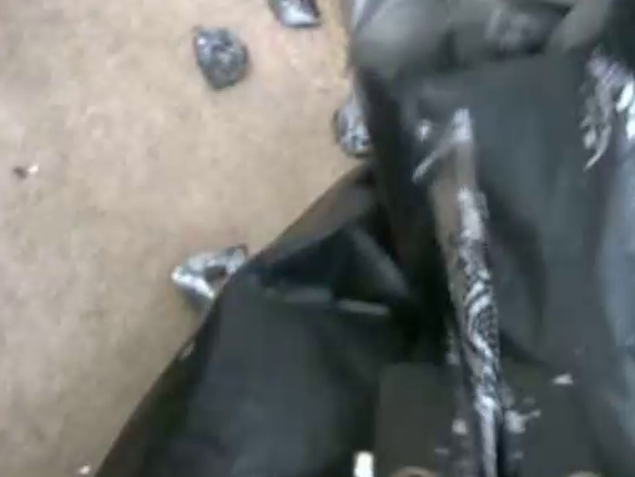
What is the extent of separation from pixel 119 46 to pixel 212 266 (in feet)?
0.676

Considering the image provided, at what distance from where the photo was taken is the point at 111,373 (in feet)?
1.610

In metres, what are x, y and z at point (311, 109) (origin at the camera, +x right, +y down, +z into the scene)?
(-0.004, -0.096, 0.628)

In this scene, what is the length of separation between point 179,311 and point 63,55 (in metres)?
0.231

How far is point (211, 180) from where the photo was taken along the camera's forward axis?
0.578 meters

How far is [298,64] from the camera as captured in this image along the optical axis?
0.651 m

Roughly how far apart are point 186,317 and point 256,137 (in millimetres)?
156

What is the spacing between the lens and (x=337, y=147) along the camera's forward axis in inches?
24.03

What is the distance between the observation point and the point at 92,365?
0.492 m

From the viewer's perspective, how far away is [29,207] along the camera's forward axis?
545mm

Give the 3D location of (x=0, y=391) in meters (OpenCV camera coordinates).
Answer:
(-0.226, 0.085, 0.476)

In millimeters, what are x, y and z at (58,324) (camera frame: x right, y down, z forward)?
(-196, 51, 503)

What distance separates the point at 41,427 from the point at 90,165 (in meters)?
0.181

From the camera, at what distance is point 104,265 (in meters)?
0.530

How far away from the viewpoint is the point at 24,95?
1.952 ft

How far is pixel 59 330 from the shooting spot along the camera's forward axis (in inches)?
19.73
